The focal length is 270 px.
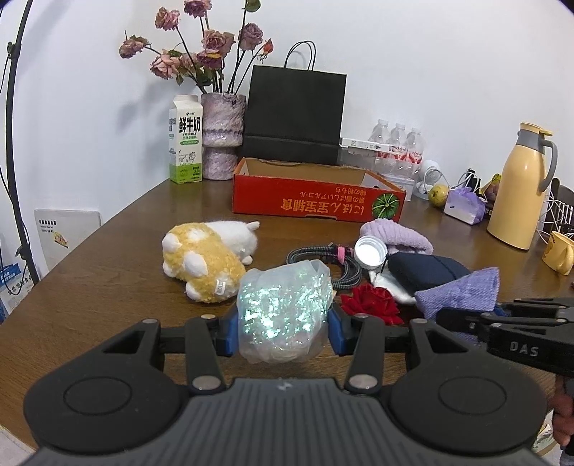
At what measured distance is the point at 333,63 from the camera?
2.247ft

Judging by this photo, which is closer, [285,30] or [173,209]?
[173,209]

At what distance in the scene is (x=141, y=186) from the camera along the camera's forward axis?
81.4 centimetres

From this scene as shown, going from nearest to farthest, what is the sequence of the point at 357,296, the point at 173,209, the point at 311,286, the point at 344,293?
the point at 311,286 < the point at 357,296 < the point at 344,293 < the point at 173,209

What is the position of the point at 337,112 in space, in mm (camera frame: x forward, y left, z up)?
(644, -137, 334)

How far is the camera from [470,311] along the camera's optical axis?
0.166 m

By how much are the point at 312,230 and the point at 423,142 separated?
637 millimetres

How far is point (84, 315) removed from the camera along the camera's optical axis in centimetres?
19.8

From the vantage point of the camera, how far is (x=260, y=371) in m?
0.180

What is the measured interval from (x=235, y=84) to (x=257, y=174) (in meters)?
0.314

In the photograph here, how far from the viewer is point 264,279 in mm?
137

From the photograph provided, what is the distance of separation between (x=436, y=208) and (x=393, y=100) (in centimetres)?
37.3

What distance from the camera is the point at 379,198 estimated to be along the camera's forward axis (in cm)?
48.2

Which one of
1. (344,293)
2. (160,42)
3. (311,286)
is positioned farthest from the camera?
(160,42)

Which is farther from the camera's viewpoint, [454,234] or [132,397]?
[454,234]

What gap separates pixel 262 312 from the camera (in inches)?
4.92

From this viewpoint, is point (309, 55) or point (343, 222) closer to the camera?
point (343, 222)

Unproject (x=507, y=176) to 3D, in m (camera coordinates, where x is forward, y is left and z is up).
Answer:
(0.482, -0.552, 0.156)

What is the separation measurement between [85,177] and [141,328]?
1.018 meters

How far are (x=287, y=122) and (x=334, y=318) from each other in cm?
64.2

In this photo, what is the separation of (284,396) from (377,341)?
0.133 ft

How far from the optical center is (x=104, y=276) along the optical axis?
26.0 centimetres

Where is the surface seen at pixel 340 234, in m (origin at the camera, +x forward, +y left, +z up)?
(0.437, -0.091, 0.007)
